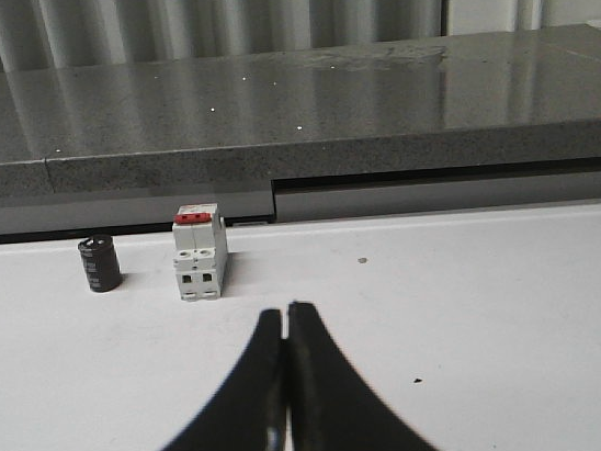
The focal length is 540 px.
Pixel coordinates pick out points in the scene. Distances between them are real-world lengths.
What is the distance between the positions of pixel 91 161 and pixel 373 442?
531 mm

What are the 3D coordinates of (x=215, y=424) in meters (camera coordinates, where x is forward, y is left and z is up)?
(0.073, 0.011, -0.026)

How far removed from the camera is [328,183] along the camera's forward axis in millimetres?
588

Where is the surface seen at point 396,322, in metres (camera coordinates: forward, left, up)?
(0.429, -0.075, -0.075)

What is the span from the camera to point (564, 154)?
21.38 inches

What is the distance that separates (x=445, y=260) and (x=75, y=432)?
33.2 cm

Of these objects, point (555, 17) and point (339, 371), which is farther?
point (555, 17)

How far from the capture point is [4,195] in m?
0.560

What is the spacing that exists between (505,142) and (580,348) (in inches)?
8.72

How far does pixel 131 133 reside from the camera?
61.0 cm

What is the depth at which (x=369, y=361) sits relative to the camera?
39.2 cm

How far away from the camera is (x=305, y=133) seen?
56.2cm

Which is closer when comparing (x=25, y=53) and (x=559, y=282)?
(x=559, y=282)

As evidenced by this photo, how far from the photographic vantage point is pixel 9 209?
0.587m

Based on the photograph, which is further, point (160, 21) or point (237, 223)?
point (160, 21)

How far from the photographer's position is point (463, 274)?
1.581ft

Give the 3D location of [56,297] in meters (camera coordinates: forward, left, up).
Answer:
(0.494, 0.223, -0.066)

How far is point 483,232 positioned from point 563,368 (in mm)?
191

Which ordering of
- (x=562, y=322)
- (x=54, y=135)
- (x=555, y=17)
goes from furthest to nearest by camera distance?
(x=555, y=17) → (x=54, y=135) → (x=562, y=322)

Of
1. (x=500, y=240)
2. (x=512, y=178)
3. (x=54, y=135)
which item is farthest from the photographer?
(x=54, y=135)

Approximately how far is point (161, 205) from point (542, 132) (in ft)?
1.292

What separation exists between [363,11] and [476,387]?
0.839 meters

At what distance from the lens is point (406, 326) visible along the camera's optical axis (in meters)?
0.424
